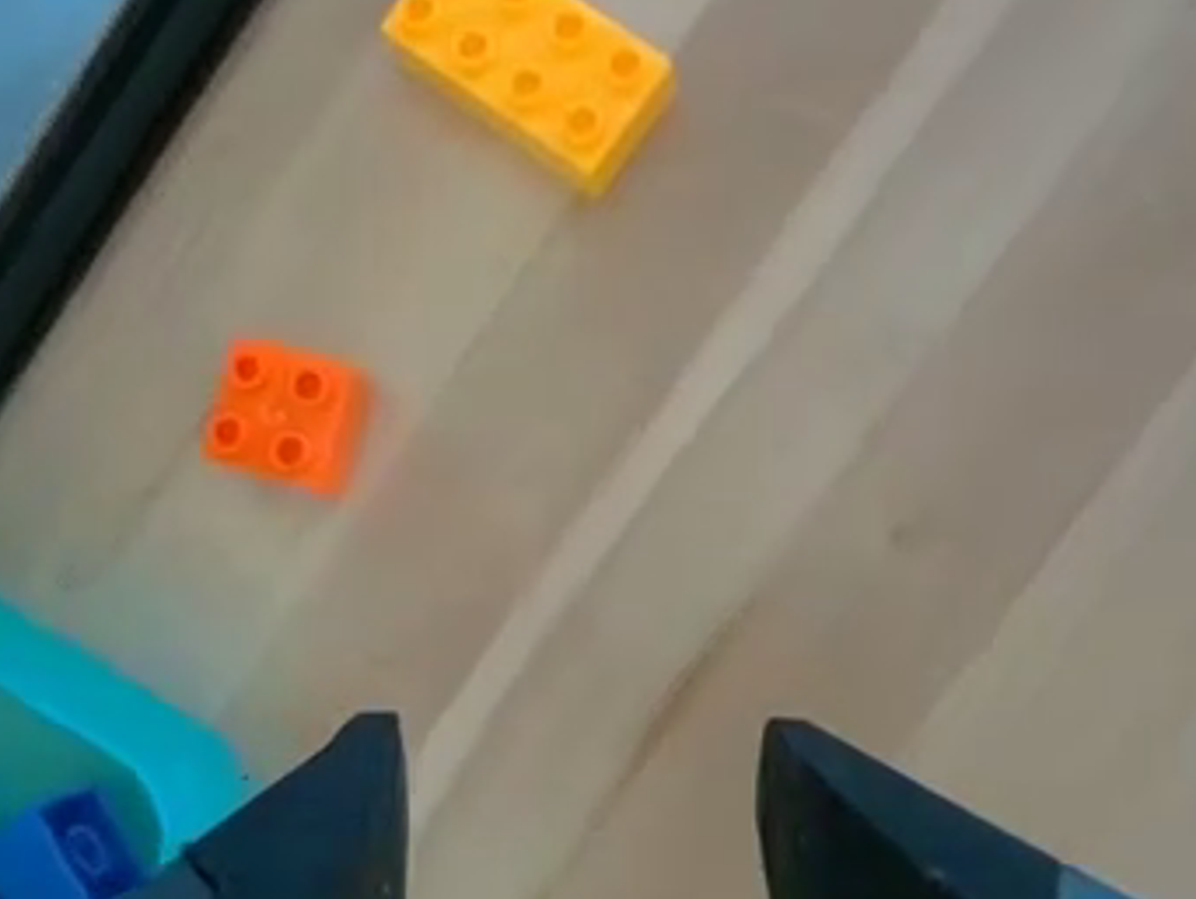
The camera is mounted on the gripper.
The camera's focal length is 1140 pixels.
If I put my fingers on the right side of the four-stud red-orange block at column 281, row 435, from the camera's view, are they between the four-stud red-orange block at column 281, row 435 and the eight-stud orange block at column 561, row 78?
A) no
B) yes
Answer: B
If the four-stud red-orange block at column 281, row 435 and the eight-stud orange block at column 561, row 78 traded places, would the eight-stud orange block at column 561, row 78 then be on the left or right of the four-stud red-orange block at column 281, row 435 in the photo?
A) left
B) right
Answer: A
Which of the eight-stud orange block at column 561, row 78 or the four-stud red-orange block at column 281, row 435 would a wiper moving downward from the image's top border reach sooner?
A) the four-stud red-orange block
B) the eight-stud orange block
Answer: B
